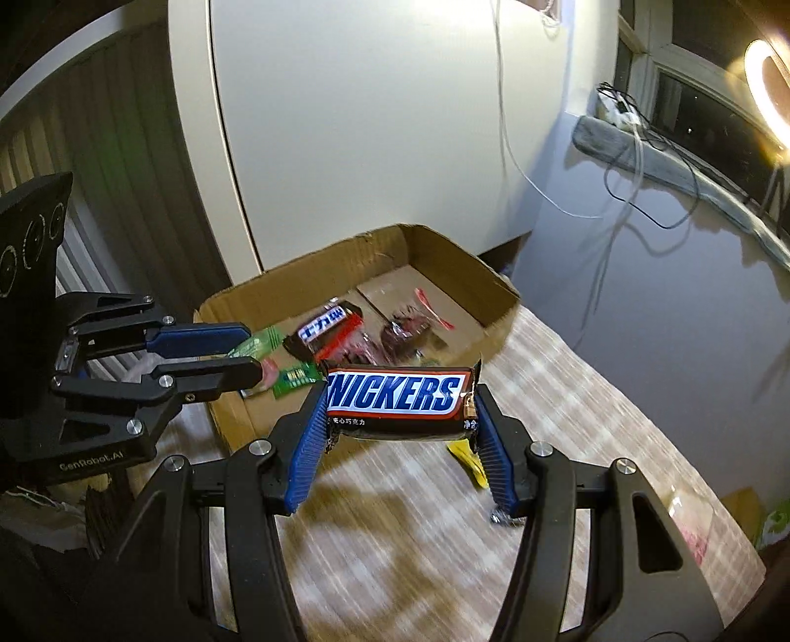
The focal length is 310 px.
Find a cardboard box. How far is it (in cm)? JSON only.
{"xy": [396, 259], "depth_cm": 36.0}
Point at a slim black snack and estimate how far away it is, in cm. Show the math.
Location: (371, 402)
Opposite edges: (326, 401), (474, 404)
Size in pixels = sqrt((474 - 326)^2 + (404 - 401)^2) = 148 px
Physical size ≈ 5.3 cm
Distance from the camera = focal length * physical size / size in pixels = 310 * 5.3 / 148 = 11.1 cm
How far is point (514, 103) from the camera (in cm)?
40.1
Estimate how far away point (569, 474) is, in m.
0.062
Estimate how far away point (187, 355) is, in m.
0.138
